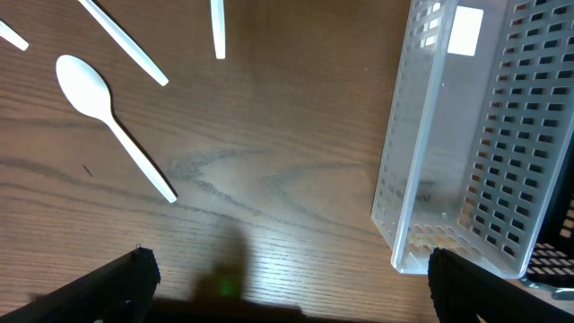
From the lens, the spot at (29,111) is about 10.7 inches away.
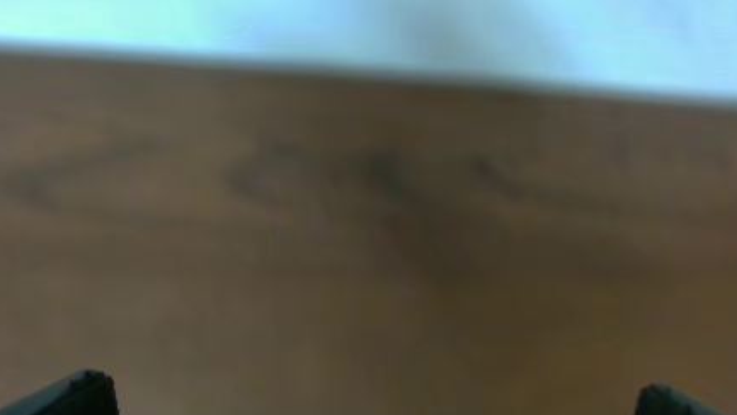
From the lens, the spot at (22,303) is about 12.6 inches away.
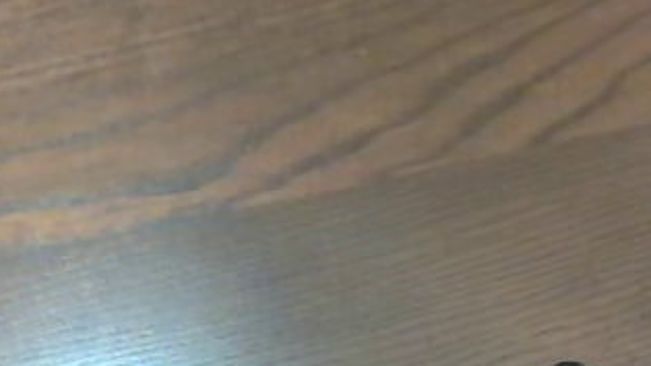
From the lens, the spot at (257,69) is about 12.4 inches away.
